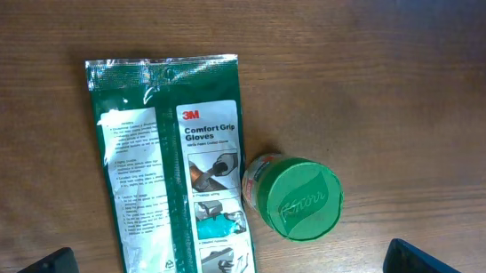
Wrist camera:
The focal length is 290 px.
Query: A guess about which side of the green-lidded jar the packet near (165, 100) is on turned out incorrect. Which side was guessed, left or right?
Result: right
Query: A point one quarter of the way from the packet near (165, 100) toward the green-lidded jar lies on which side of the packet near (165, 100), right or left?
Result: right
